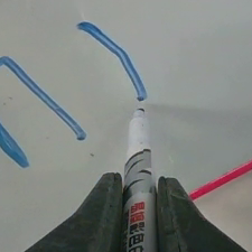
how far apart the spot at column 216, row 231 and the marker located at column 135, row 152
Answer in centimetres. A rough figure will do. 6 centimetres.
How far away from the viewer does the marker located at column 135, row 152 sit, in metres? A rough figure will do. 0.16 metres.
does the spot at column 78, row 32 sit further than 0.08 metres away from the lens Yes.
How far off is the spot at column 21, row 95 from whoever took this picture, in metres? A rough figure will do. 0.18 metres.
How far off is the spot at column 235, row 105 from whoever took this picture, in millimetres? 207 millimetres.
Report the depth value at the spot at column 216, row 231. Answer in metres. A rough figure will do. 0.10 metres.
